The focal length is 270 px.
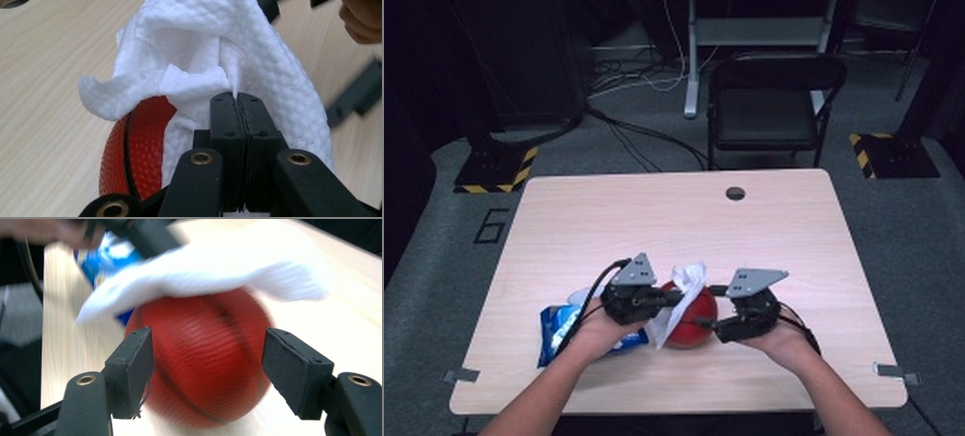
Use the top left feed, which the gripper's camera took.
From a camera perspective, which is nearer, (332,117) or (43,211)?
(332,117)

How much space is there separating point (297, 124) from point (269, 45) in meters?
0.029

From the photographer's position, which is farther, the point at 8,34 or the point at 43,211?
the point at 8,34

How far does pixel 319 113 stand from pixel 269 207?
4.0cm

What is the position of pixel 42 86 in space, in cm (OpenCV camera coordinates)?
(-15.6, -2.4, 29.7)

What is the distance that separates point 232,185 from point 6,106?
0.924 feet

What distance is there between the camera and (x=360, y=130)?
251 millimetres

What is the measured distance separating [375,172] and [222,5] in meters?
0.221

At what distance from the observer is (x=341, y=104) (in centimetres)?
11.6

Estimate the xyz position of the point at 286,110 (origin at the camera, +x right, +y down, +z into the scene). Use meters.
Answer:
(0.034, 0.001, 0.095)

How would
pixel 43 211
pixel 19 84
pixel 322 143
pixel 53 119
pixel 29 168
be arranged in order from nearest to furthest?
pixel 322 143 < pixel 43 211 < pixel 29 168 < pixel 53 119 < pixel 19 84

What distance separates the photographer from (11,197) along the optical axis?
22.9 cm

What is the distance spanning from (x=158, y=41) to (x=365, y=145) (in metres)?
0.229

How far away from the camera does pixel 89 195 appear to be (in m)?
0.227

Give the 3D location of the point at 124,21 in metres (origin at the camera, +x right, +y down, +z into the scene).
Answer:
(-0.085, -0.112, 0.356)

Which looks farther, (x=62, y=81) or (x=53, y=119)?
(x=62, y=81)

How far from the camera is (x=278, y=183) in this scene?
0.067m

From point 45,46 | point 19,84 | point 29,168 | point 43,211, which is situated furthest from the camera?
point 45,46

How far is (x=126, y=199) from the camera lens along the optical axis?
63 millimetres

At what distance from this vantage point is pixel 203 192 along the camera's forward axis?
2.31 inches

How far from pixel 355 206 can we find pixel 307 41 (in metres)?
0.315

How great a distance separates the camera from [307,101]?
0.093m

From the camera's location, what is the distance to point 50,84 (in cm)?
29.7
